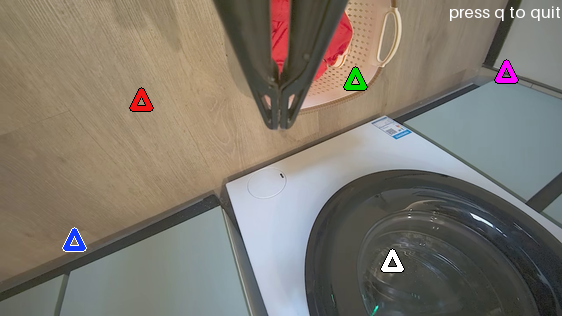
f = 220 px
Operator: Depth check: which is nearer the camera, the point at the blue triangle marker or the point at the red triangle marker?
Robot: The point at the red triangle marker sits closer.
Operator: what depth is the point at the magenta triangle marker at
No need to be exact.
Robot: Approximately 88 cm.
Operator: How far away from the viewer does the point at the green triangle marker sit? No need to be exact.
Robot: Looks like 51 cm.
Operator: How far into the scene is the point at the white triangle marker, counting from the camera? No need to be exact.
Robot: Approximately 44 cm.
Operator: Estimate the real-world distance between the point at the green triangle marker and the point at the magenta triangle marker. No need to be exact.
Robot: It's about 88 cm.
